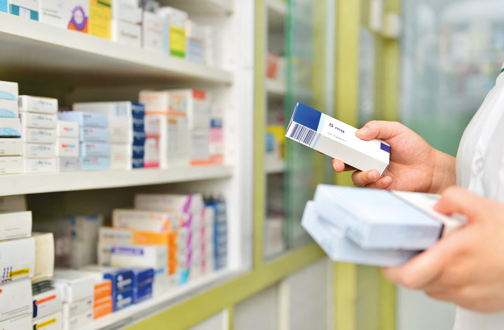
**Question:** What's the length of the vector from the medicine box seen at [346, 244] to the stack of medicine boxes seen at [37, 122]?
**Answer:** 0.486 metres or so.

**Question:** How long is the stack of medicine boxes seen at [37, 122] at its longest point?
**Answer:** Approximately 0.105 metres.

**Question:** which one is more distant the medicine box seen at [346, 244] or the stack of medicine boxes seen at [37, 122]
**Answer:** It would be the stack of medicine boxes.

